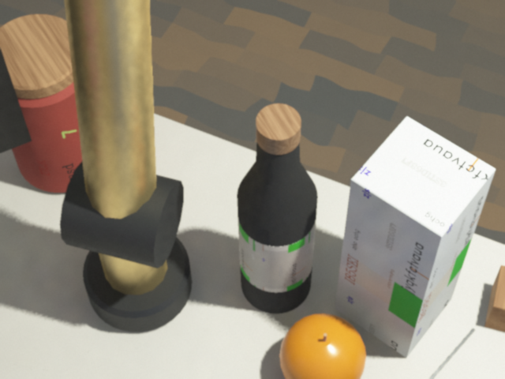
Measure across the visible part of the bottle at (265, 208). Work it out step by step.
Physical span ≈ 5.8 cm
Edge pixels: (237, 208), (316, 208)
Apparent span = 316 - 237 = 79 px
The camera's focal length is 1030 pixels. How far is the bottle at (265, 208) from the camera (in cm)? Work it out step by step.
Depth = focal length · physical span / apparent span = 1030 · 5.8 / 79 = 75.6 cm
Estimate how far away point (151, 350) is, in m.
0.84
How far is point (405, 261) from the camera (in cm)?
72.4
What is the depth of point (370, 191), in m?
0.69
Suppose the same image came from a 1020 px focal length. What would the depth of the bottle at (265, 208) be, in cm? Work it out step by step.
Depth = focal length · physical span / apparent span = 1020 · 5.8 / 79 = 74.9 cm
